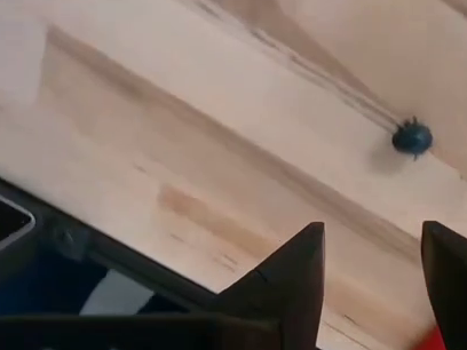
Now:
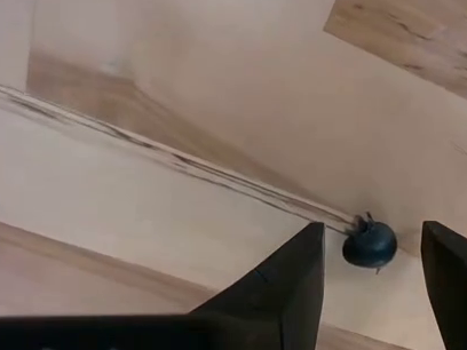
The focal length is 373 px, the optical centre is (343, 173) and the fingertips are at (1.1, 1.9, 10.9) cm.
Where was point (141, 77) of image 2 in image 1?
out of view
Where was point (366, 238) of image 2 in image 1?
[411, 129]
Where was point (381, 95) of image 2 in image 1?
[437, 28]
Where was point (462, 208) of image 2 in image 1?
out of view
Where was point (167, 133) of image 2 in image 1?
[288, 37]
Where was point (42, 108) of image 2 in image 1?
[212, 8]
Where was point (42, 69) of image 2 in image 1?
out of view
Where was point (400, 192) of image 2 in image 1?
[439, 104]
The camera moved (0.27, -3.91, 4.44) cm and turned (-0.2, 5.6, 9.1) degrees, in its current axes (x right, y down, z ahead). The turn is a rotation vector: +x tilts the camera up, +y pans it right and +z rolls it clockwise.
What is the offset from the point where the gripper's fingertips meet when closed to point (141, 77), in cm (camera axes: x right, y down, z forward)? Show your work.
Match in image 1: out of view, so can't triangulate
Estimated depth ~ 9.4 cm
Right of the camera = (x - centre x) * depth / focal length = (141 - 343) * 9.4 / 373 = -5.1 cm
Down from the camera = (y - centre y) * depth / focal length = (77 - 173) * 9.4 / 373 = -2.4 cm
From the fingertips = (right, down, depth) - fingertips = (-5.1, -2.4, 9.4) - (1.1, 1.9, 10.9) = (-6.2, -4.3, -1.5) cm
Would closing now pinch that exact spot? no
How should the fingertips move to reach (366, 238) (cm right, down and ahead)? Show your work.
Match in image 1: (411, 129)
Lens distortion: small
Without the rotation = (411, 129) rotated by (0.2, -5.6, -9.1) degrees = (366, 121)
Shift in y = 121 - 238 = -117 px
Pixels from centre = 121 - 173 = -52 px
Depth = (focal length * move down - pixels from centre * move ahead) / shift = (373 * (-3.91) - (-52) * 4.44) / (-117) = (-1458.43 - (-230.88)) / (-117) = -1227.55 / (-117) = 10.5 cm
Right of the camera = (x - centre x) * depth / focal length = (366 - 343) * 10.5 / 373 = 0.6 cm
Down from the camera = (y - centre y) * depth / focal length = (238 - 173) * 10.5 / 373 = 1.8 cm
From the fingertips = (right, down, depth) - fingertips = (0.6, 1.8, 10.5) - (1.1, 1.9, 10.9) = (-0.5, -0.1, -0.4) cm
Would closing now pinch that exact spot? yes
